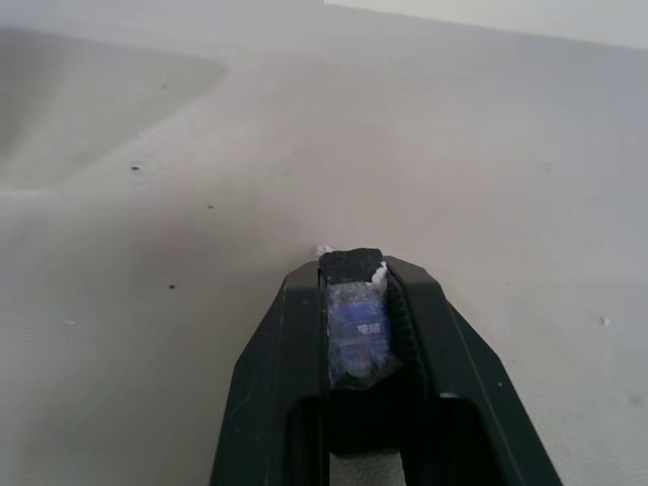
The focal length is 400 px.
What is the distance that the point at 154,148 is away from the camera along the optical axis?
0.474ft

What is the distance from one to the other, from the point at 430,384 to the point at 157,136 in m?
0.134

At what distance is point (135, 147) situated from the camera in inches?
5.69

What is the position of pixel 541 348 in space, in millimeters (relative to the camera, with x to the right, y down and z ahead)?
(54, 26, 96)

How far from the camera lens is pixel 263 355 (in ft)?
0.202

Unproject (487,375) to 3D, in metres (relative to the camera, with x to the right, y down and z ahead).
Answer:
(0.025, 0.020, 0.059)

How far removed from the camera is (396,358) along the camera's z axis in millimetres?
67

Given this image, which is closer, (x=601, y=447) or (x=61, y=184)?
(x=601, y=447)

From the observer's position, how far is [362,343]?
7.0cm

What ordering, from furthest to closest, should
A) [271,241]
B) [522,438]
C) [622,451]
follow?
[271,241], [622,451], [522,438]

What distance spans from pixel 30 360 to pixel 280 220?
71 millimetres

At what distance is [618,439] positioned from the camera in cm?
8.3

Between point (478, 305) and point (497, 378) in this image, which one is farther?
point (478, 305)

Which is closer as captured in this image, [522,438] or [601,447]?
[522,438]

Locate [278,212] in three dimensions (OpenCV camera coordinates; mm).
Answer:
(-12, -9, 124)

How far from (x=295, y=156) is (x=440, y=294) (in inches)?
3.39

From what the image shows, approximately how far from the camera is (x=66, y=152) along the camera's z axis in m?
0.141

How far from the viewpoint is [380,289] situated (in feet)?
0.259

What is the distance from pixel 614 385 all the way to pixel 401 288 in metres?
0.060

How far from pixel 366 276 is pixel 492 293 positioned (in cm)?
4.4

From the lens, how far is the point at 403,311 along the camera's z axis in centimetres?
7.1

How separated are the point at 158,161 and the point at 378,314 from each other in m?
0.103

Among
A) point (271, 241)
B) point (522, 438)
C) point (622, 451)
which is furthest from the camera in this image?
point (271, 241)
